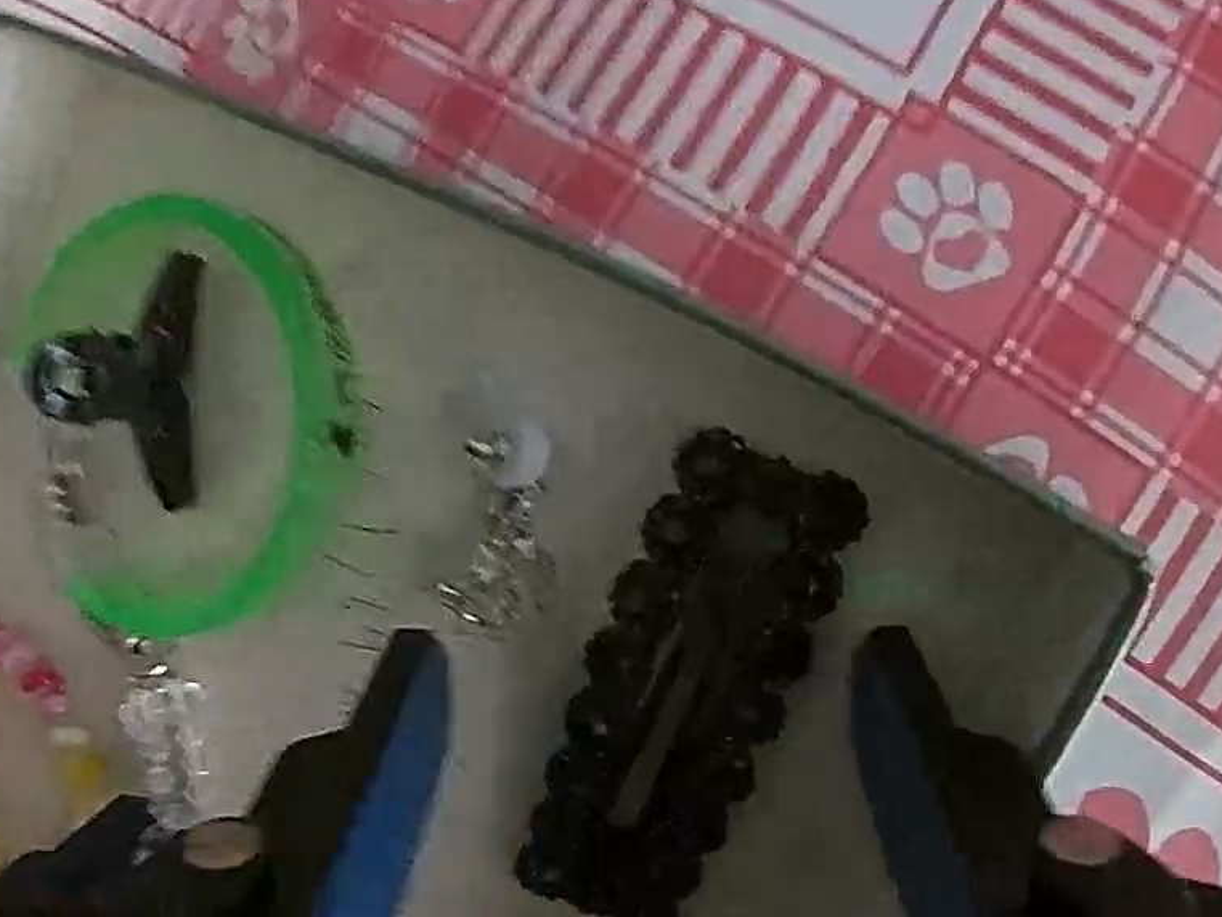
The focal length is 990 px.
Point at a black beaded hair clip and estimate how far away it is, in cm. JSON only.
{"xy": [689, 694], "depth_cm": 13.8}
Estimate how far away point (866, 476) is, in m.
0.134
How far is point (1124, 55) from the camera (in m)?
0.130
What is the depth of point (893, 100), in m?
0.140
